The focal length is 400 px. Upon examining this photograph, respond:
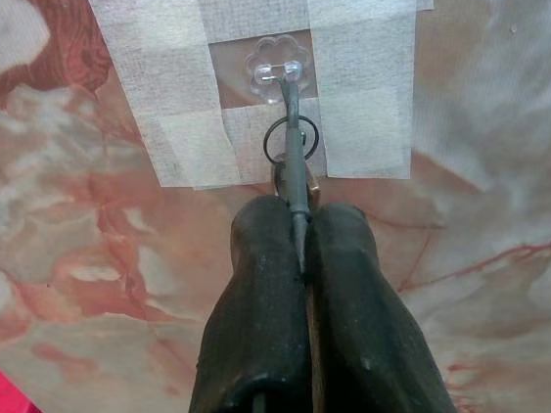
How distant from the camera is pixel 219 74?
0.136 meters

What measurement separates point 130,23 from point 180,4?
18mm

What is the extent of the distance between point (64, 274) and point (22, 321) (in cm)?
5.3

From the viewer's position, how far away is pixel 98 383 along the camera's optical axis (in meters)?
0.262

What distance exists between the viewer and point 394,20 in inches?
4.95

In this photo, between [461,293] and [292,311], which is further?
[461,293]

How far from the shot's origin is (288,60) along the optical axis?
0.133m

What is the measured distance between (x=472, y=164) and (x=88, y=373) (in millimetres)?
255

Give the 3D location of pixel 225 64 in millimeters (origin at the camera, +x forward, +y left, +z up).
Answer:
(134, 17, 48)

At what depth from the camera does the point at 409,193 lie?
0.168 m

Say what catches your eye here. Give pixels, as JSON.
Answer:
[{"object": "clear hook", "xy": [278, 70]}, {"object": "key ring", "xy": [315, 142]}]

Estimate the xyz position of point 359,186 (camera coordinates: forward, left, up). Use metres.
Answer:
(0.165, -0.035, 0.008)

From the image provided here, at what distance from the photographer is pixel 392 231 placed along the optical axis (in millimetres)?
181

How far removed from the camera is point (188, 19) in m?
0.125

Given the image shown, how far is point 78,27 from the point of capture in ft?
0.416

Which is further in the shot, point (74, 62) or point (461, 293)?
point (461, 293)

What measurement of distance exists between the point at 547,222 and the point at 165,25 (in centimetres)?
18.0
